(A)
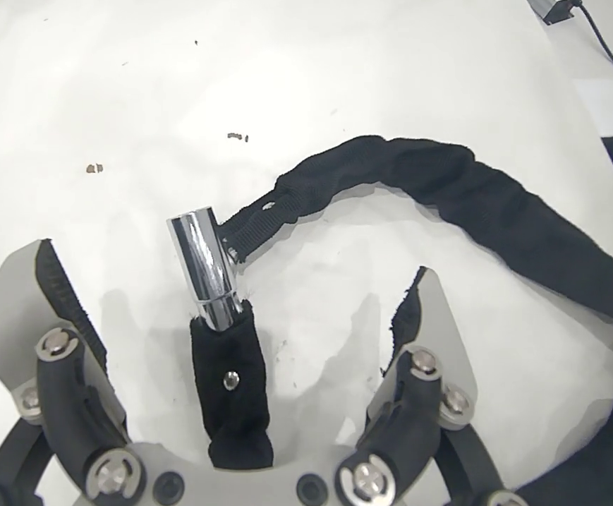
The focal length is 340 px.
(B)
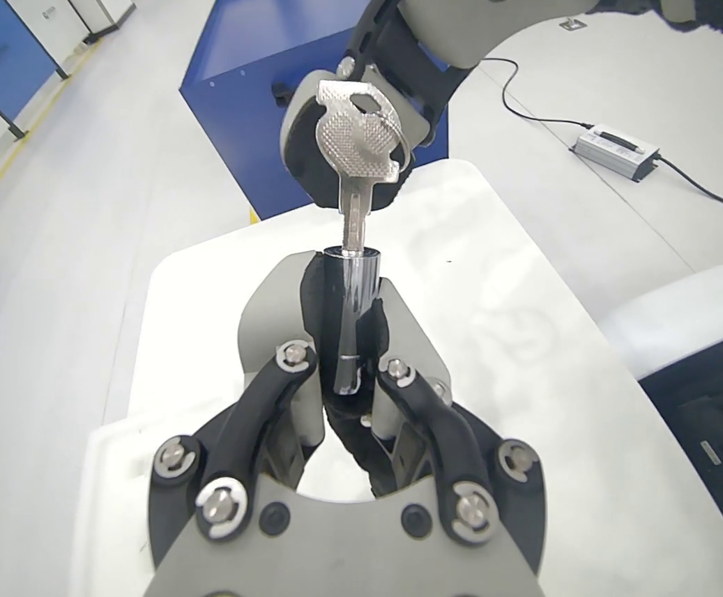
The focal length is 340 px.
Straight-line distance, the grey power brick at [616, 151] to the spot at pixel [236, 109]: 1.38 meters.
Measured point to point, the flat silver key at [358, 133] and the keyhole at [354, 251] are 0.04 meters apart.
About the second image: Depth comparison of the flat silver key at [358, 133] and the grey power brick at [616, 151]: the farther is the grey power brick.
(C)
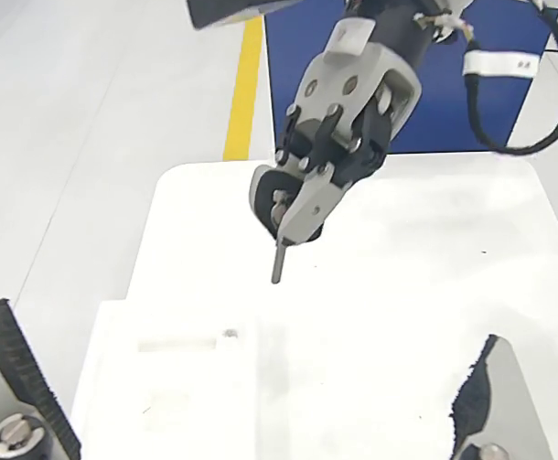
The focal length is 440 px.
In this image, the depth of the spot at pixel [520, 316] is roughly 0.53 meters.
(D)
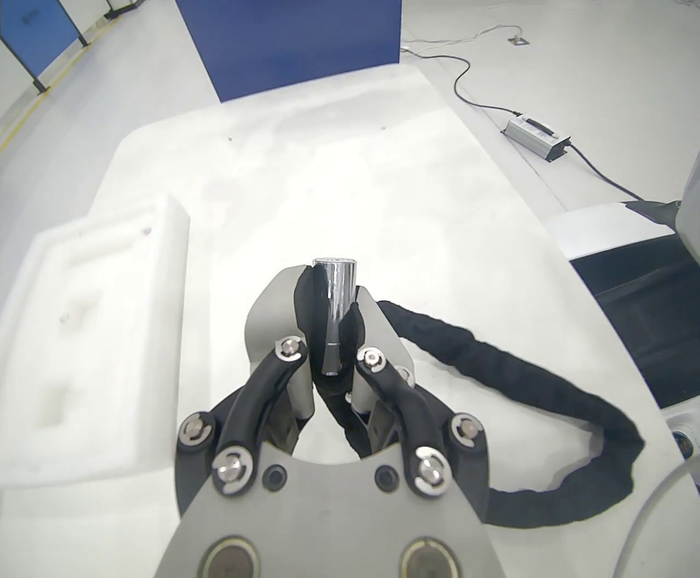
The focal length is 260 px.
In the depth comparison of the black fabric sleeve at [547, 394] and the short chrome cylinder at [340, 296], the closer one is the short chrome cylinder.
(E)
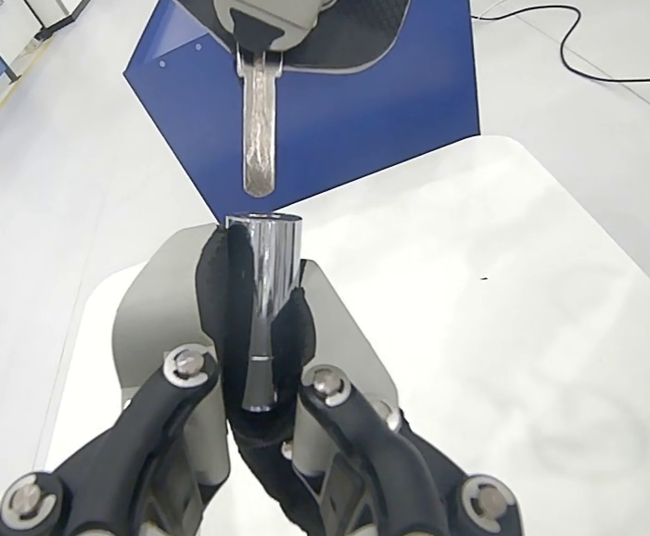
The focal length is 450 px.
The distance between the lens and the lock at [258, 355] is 0.11 meters.
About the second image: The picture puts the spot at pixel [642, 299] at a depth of 0.67 meters.
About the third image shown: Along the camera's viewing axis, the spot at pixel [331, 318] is 0.55 meters out.
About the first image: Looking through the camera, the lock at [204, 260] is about 0.12 meters away.
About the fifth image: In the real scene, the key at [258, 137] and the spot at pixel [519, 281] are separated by 0.37 meters, point to point.
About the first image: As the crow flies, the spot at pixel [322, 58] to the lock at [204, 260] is 0.16 meters.
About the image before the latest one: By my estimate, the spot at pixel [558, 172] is 1.11 meters from the camera.
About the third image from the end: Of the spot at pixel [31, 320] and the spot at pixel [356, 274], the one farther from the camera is the spot at pixel [31, 320].
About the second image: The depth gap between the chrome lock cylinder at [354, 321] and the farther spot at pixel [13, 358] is 1.28 meters.
